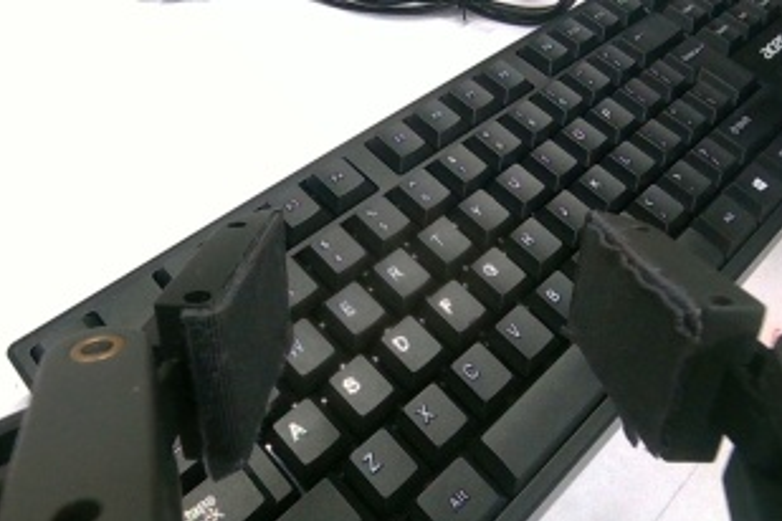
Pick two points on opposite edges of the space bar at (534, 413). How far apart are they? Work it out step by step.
Physical size: about 1.6 cm
Edges: (519, 398), (562, 441)
Apparent size = sqrt((562 - 519)^2 + (441 - 398)^2) = 61 px
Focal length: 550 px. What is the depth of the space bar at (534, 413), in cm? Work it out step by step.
Distance = focal length * physical size / apparent size = 550 * 1.6 / 61 = 14.4 cm
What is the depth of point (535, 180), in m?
0.192
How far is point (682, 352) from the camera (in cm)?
7.7
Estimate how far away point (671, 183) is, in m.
0.197
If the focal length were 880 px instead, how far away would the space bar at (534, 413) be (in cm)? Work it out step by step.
Distance = focal length * physical size / apparent size = 880 * 1.6 / 61 = 23.1 cm
